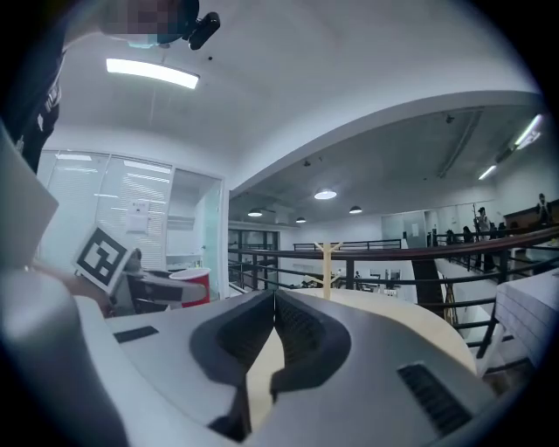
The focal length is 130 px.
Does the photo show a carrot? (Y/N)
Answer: N.
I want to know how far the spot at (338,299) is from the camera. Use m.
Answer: It's 0.66 m away.
